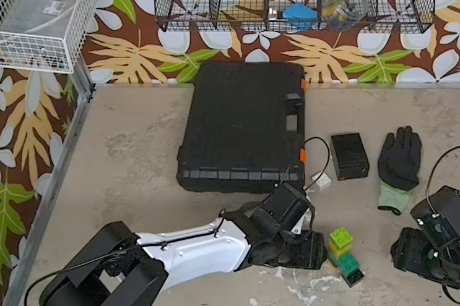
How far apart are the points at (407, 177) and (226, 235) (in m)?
0.545
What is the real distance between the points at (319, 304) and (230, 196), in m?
0.297
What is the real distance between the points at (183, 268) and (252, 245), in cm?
11.5
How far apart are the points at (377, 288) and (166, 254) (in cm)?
52.1
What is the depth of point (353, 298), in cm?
87.6
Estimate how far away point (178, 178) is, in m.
0.981
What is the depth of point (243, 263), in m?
0.646
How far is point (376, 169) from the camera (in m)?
1.055
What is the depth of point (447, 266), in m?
0.620
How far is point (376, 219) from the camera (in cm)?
98.7
